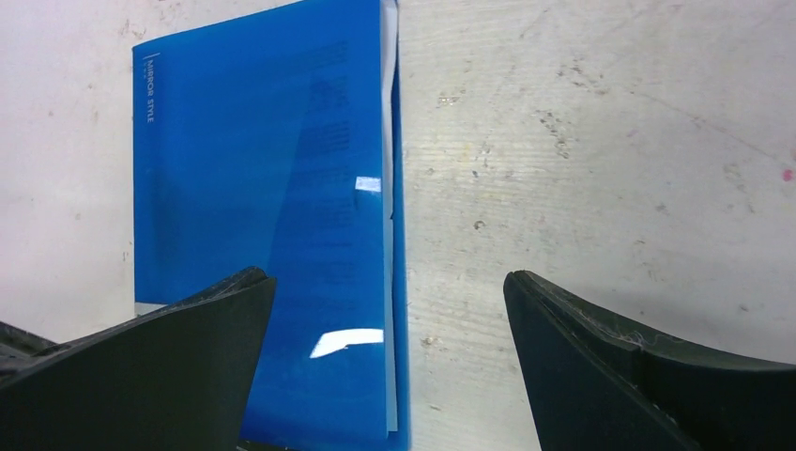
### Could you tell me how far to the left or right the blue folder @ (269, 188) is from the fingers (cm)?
9.2 left

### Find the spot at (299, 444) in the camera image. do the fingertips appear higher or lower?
Higher

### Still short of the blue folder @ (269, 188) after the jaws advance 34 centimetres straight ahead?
No

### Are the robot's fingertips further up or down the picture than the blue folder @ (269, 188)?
Down

